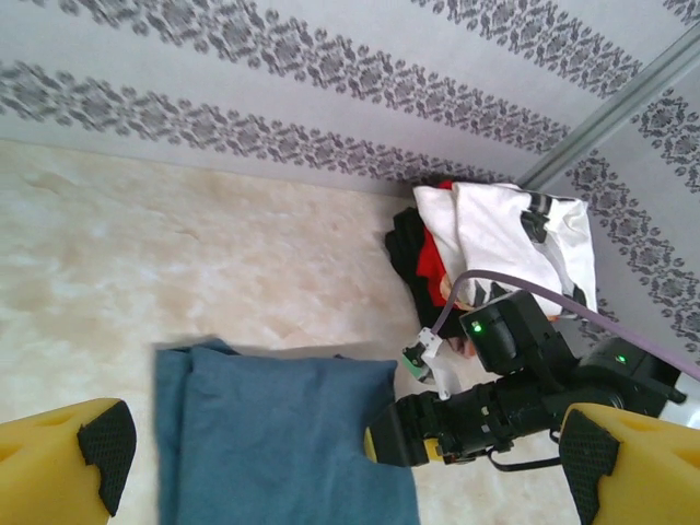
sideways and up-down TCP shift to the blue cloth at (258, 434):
left by 3.3 in / down by 10.1 in
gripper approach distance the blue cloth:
9.1 in
